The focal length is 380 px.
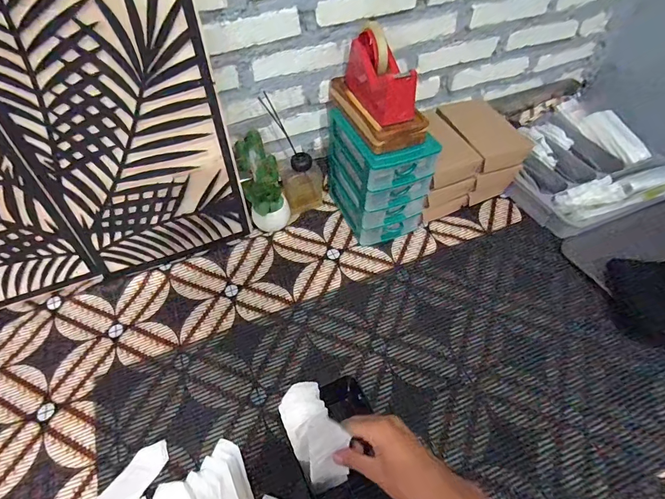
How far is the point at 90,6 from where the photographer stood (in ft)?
1.531

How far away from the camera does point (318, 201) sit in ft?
2.758

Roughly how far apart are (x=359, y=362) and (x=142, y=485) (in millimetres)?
352

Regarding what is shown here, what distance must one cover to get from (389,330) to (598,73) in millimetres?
914

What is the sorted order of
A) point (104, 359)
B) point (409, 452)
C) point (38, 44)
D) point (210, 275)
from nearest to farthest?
1. point (409, 452)
2. point (38, 44)
3. point (104, 359)
4. point (210, 275)

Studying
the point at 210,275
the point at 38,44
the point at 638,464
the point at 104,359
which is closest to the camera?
the point at 38,44

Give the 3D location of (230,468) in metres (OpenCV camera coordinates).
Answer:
(-0.141, 0.301, 0.517)

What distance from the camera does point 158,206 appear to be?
678 mm

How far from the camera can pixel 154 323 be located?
0.668m

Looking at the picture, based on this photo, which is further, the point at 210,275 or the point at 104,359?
the point at 210,275

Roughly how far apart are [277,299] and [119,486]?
14.08 inches

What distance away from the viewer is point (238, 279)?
732 mm

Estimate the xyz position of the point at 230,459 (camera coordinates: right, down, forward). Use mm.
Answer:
(-144, 293, 526)

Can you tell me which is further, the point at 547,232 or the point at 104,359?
the point at 547,232

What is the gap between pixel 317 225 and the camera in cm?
81.9

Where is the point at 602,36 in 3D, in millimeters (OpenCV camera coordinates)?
(624, -495, 940)

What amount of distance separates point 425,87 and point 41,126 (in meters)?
0.715

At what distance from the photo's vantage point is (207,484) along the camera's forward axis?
19.55 inches

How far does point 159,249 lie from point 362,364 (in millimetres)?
444

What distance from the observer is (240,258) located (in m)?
0.760

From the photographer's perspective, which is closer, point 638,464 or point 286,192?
point 638,464

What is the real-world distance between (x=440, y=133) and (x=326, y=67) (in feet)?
0.903

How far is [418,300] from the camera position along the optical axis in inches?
27.73
